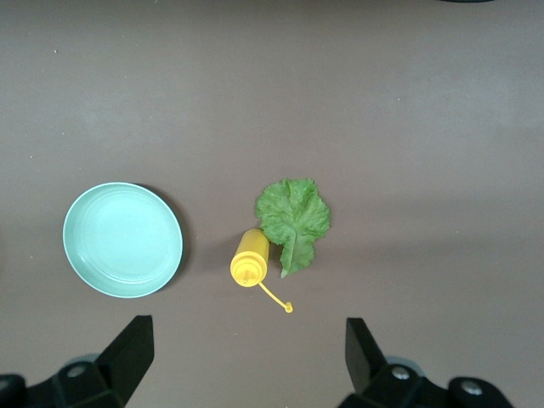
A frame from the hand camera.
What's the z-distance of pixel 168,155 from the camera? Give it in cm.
54 cm.
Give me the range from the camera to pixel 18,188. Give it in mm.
552 mm.
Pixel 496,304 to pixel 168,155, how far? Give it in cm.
62 cm.
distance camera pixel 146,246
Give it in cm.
56 cm.
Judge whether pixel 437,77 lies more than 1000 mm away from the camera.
No.
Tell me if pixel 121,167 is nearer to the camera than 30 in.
Yes.
